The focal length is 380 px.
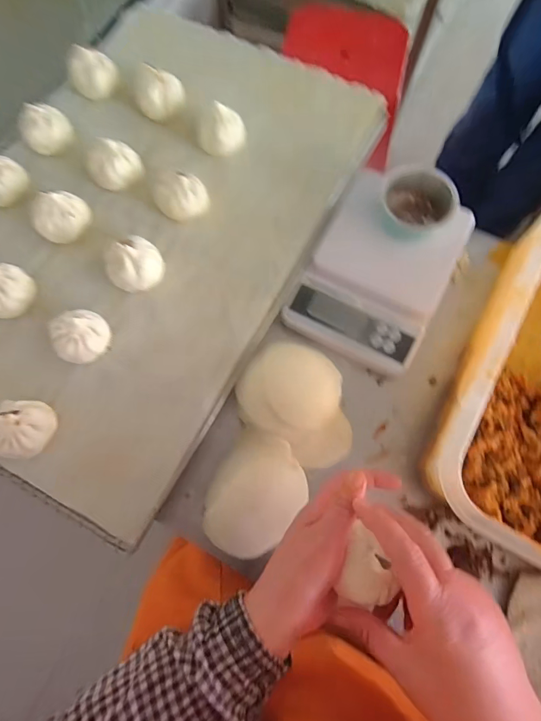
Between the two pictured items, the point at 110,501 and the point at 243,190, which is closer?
the point at 110,501

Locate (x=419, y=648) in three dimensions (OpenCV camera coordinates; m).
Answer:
(0.087, 0.169, 0.225)

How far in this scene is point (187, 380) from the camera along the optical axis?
0.39m

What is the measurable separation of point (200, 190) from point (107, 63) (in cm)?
22.5

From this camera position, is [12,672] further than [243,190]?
Yes

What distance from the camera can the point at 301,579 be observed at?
0.832 feet

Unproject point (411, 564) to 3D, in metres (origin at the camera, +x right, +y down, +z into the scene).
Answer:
(0.085, 0.123, 0.230)

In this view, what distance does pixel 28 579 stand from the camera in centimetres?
115.2

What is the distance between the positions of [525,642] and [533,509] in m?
0.12

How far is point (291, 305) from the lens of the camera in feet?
1.44

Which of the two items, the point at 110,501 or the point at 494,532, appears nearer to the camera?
the point at 494,532

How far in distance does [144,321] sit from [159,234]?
0.359 feet

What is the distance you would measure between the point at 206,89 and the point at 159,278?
270 millimetres

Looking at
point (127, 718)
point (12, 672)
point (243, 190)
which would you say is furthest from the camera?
point (12, 672)

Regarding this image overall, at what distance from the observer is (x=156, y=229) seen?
1.453 feet

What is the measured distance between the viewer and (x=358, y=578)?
257mm

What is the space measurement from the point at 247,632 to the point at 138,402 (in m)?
0.23

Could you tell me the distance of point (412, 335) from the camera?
1.376ft

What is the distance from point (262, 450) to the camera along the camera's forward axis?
387 millimetres

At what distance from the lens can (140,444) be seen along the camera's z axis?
38.1cm

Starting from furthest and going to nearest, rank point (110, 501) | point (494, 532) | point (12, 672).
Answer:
point (12, 672) > point (110, 501) > point (494, 532)

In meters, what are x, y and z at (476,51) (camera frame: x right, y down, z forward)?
(0.915, -1.374, 1.706)

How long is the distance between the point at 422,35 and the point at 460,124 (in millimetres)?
295
